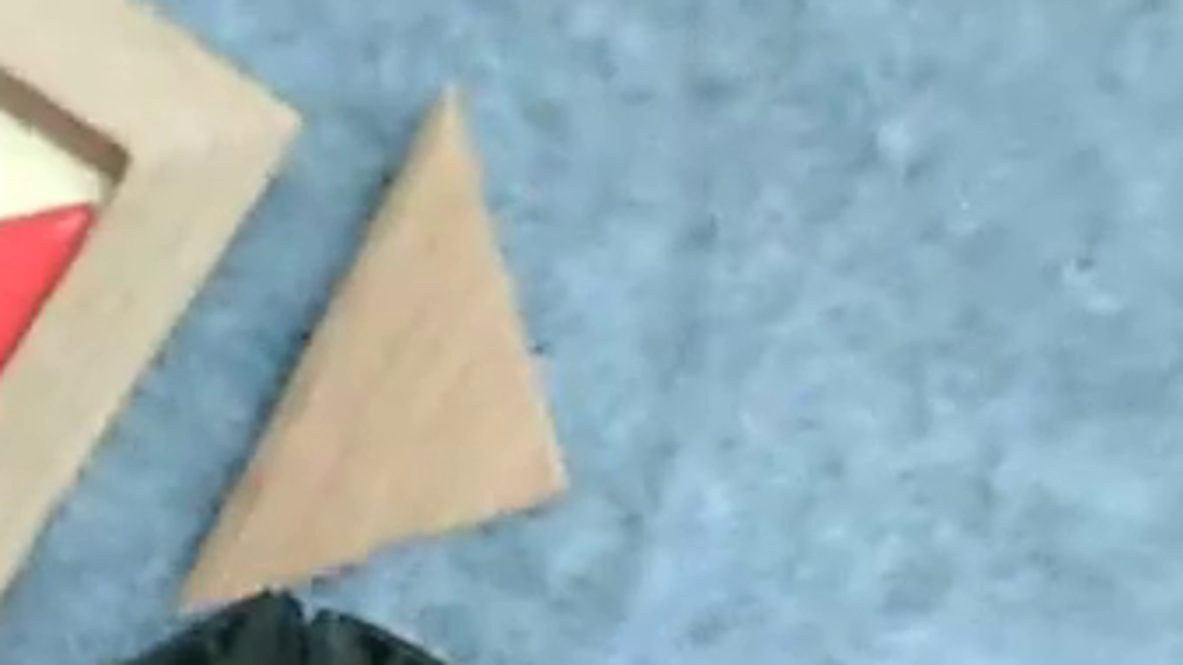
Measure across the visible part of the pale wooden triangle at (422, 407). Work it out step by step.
Physical size ≈ 2.5 cm
Edge pixels: (306, 347), (561, 480)
Size in the image = √((561 − 306)² + (480 − 347)²) = 288 px
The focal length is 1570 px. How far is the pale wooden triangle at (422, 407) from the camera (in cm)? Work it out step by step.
Distance = focal length × physical size / size in the image = 1570 × 2.5 / 288 = 13.6 cm
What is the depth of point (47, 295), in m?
0.123
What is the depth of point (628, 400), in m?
0.138
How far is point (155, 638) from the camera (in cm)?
13.8
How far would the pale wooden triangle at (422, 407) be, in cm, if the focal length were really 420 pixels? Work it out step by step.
Distance = focal length × physical size / size in the image = 420 × 2.5 / 288 = 3.6 cm
